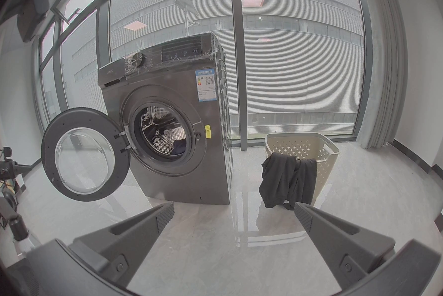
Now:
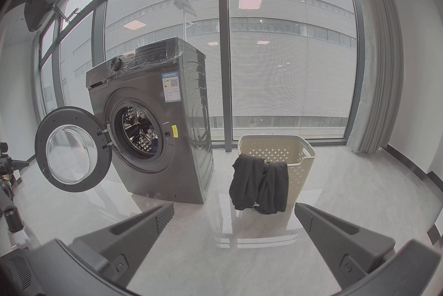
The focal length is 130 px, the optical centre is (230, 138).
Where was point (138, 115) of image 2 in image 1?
[154, 116]
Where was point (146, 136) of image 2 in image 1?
[162, 138]
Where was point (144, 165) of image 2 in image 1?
[167, 168]
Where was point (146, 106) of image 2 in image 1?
[175, 105]
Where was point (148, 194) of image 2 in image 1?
[167, 197]
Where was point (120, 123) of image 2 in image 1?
[139, 124]
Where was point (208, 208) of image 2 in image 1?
[231, 208]
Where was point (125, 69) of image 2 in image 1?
[150, 65]
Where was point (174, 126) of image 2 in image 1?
[207, 126]
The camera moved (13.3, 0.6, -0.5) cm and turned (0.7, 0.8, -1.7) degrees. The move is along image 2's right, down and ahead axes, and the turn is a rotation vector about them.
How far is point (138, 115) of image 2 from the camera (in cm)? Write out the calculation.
Same point in image 1: (154, 116)
Lens distortion: too large to triangulate
Depth by eye ≈ 83.2 cm
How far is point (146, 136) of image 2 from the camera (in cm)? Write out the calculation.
Same point in image 1: (162, 138)
Lens distortion: too large to triangulate
Depth by eye ≈ 87.8 cm
